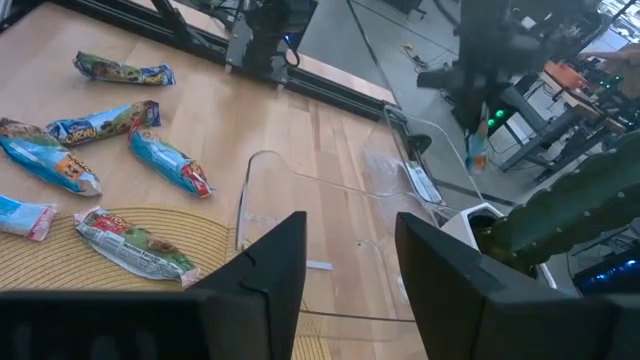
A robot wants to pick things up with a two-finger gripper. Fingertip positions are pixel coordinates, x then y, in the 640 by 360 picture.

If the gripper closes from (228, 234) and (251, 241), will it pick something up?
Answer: Yes

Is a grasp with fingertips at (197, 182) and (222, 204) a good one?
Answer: No

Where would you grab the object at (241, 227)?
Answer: [[227, 228], [252, 227]]

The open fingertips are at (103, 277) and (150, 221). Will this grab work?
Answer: Yes

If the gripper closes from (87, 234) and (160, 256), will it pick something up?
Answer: No

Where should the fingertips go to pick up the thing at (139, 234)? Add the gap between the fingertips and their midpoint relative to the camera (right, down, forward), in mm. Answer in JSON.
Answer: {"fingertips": [[111, 271], [155, 232]], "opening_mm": 56, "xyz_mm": [-184, 72, 321]}

